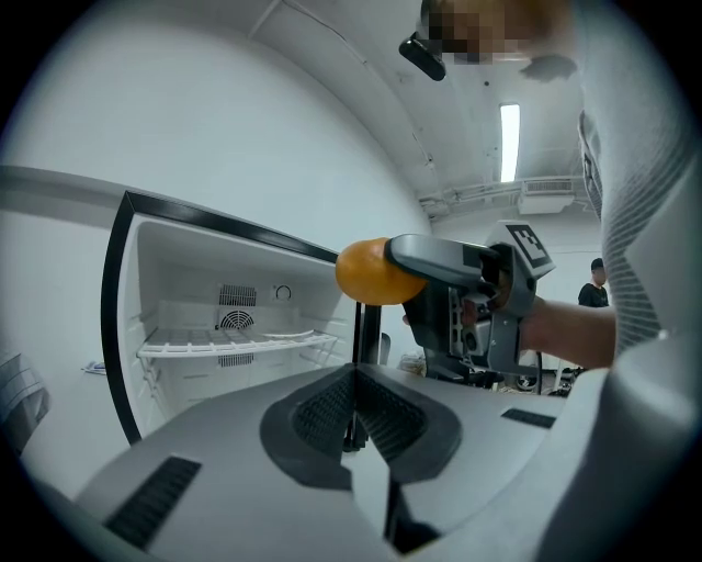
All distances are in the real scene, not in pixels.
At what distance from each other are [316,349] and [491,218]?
4.23 meters

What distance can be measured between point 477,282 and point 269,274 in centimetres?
44.1

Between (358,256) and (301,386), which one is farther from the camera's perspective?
(358,256)

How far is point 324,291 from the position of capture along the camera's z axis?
41.1 centimetres

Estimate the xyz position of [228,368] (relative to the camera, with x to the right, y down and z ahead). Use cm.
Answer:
(-29.6, 21.2, 31.8)

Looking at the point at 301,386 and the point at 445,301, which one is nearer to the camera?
the point at 301,386

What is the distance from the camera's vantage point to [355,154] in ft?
4.67

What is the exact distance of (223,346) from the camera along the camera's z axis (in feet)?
0.69

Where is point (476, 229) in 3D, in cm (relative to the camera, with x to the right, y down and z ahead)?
(274.7, -111.7, 305.3)

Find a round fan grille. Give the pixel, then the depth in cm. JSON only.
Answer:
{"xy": [235, 324], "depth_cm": 33.2}

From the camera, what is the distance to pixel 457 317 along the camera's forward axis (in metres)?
0.15

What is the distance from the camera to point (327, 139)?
3.690 feet

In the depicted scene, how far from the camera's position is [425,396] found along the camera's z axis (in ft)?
0.21

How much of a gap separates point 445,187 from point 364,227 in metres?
2.29

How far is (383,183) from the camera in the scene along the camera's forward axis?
1812 millimetres

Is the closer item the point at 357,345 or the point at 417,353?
the point at 357,345

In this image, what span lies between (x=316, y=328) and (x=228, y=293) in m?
0.23

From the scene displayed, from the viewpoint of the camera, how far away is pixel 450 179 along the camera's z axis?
2350mm
